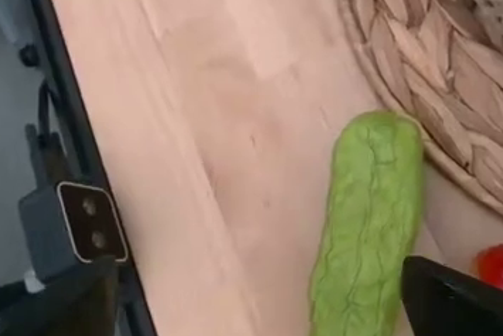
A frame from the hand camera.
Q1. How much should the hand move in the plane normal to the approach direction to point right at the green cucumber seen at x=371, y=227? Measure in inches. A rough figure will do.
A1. In the gripper frame, pointing the fingers straight at the green cucumber seen at x=371, y=227 calls for a shift of 2 inches to the right and 1 inch down.

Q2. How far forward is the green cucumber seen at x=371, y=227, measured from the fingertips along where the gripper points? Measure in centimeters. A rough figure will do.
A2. In the pointing direction, the distance still to close between the jaws and the green cucumber seen at x=371, y=227 is 8 centimeters.

